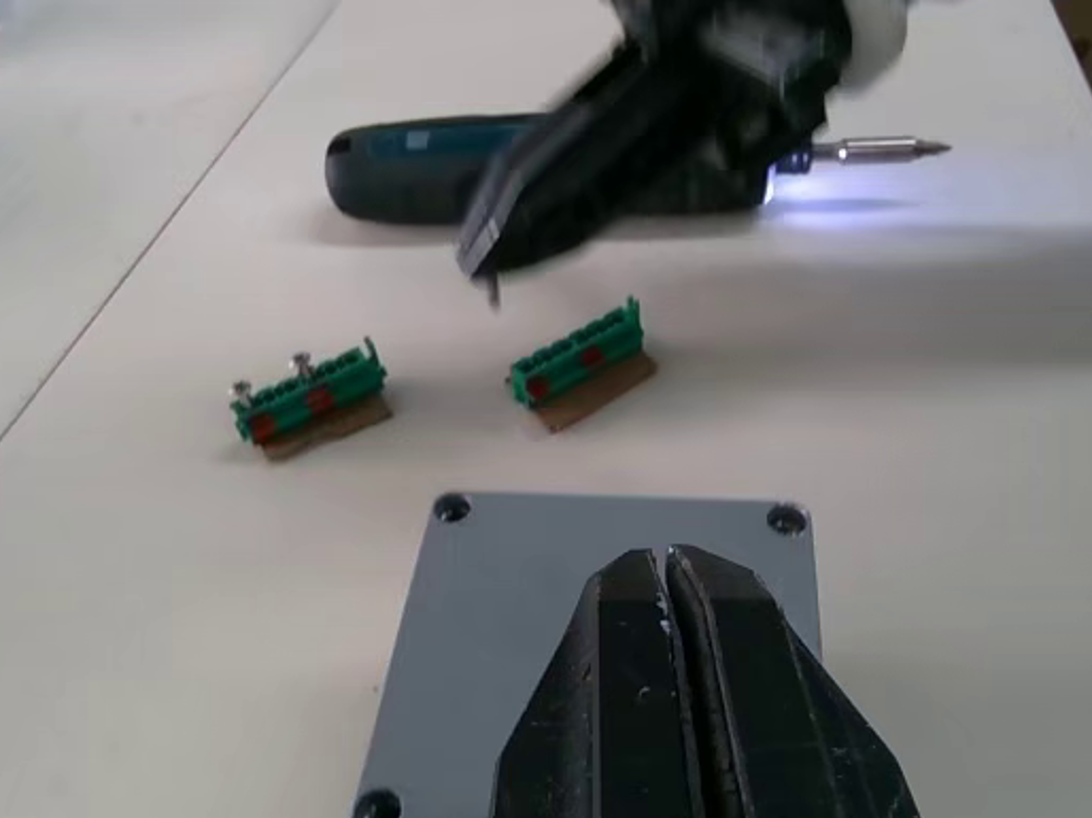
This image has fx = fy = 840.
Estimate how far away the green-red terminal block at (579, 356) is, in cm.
27.8
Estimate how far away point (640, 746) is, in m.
0.062
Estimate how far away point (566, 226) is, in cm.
22.9
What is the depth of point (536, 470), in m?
0.260
